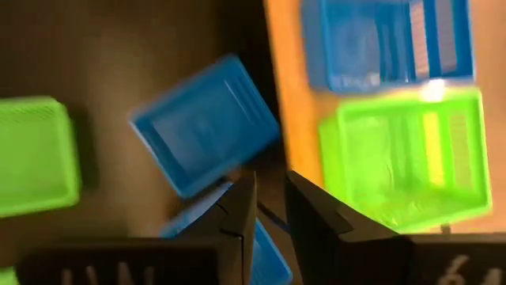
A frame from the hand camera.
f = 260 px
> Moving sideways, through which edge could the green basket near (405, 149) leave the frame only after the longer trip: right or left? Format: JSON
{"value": "left"}
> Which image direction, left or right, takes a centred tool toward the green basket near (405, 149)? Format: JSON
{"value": "right"}
